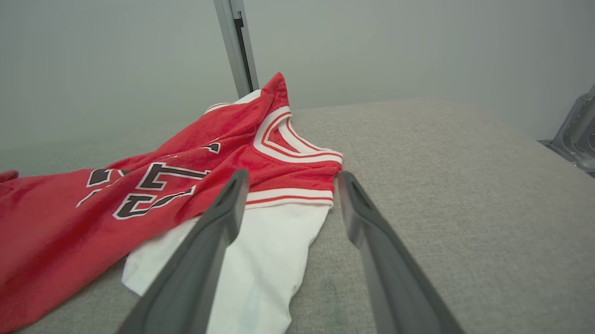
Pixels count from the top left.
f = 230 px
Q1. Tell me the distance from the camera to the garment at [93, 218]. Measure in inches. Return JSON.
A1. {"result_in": 6.7}

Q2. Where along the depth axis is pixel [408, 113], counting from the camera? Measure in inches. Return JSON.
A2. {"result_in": 13.3}

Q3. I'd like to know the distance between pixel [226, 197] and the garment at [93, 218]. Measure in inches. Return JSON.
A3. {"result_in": 6.1}

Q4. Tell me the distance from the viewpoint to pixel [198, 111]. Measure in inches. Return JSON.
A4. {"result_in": 26.7}

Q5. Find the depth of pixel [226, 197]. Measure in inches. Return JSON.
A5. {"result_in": 3.6}

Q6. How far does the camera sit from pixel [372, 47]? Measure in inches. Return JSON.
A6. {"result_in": 22.8}

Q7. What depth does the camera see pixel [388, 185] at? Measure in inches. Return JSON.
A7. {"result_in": 8.4}

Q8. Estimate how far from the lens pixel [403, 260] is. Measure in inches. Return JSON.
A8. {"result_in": 2.6}

